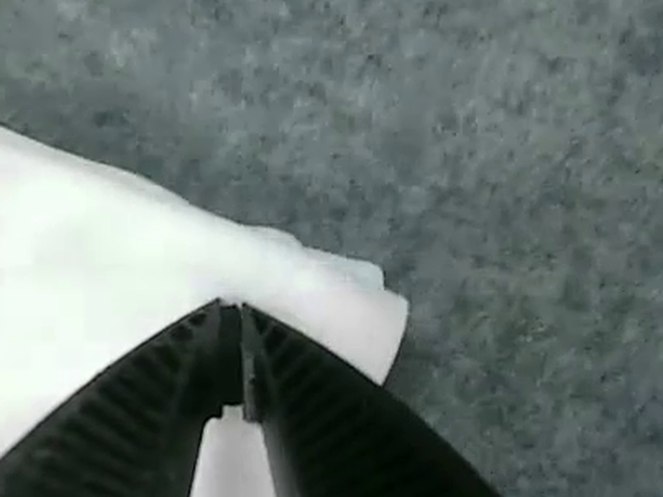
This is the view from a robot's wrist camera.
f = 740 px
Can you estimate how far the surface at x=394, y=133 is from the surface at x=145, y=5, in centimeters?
5

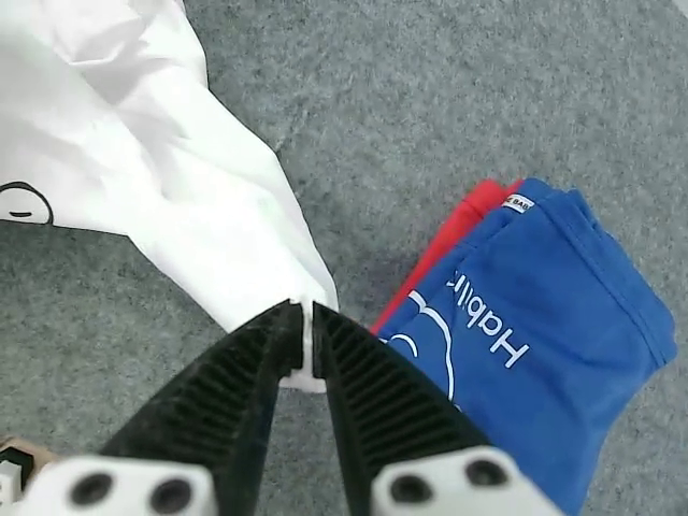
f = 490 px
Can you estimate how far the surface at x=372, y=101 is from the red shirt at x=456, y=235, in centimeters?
11

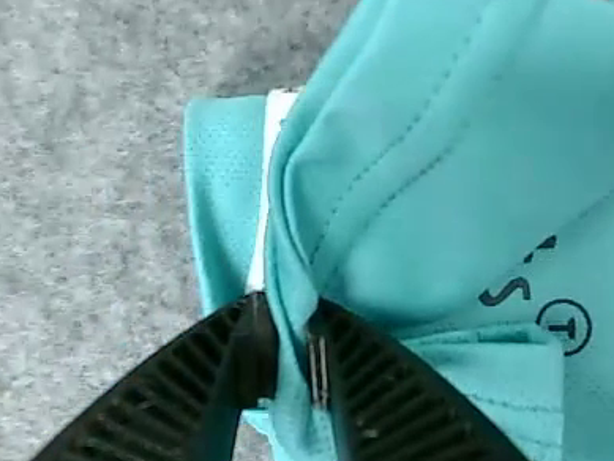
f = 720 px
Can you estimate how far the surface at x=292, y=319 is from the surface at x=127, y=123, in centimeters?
8

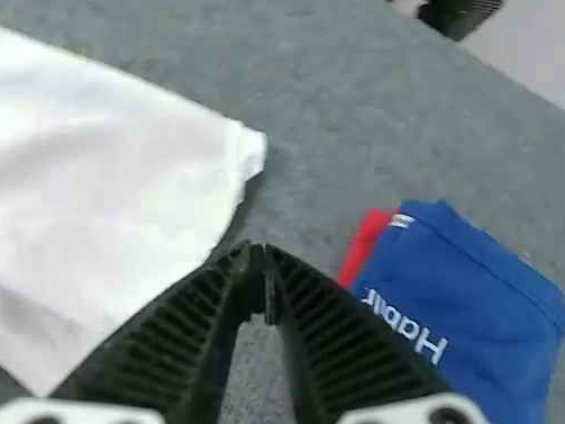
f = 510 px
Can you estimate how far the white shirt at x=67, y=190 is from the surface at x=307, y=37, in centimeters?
25

